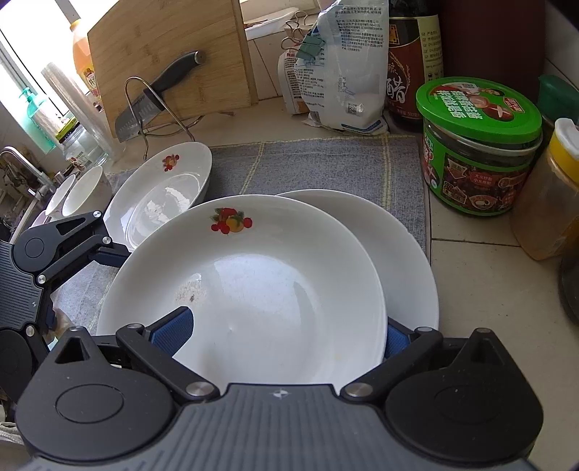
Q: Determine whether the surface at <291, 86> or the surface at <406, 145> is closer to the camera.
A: The surface at <406, 145>.
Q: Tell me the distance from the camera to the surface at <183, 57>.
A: 0.243 m.
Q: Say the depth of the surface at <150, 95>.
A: 0.310 m.
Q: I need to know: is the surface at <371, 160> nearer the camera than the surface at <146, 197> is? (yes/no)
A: Yes.
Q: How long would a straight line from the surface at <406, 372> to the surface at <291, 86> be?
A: 0.331 m.
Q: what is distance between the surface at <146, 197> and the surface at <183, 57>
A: 0.197 m.
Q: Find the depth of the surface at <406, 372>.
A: 0.063 m.
